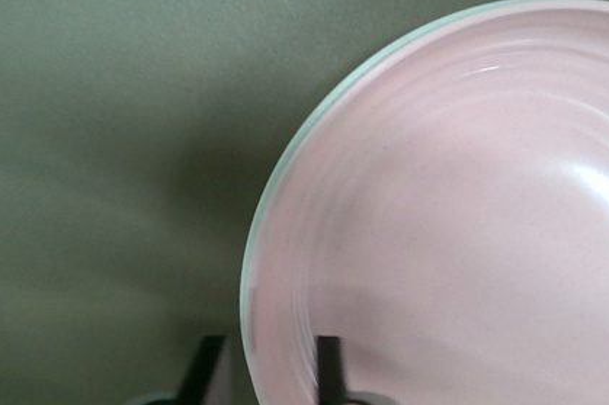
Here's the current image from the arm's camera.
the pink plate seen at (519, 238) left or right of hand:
Right
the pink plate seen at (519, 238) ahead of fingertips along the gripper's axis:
1.8 inches
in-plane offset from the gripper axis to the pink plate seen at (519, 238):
3.5 inches right; 1.1 inches up
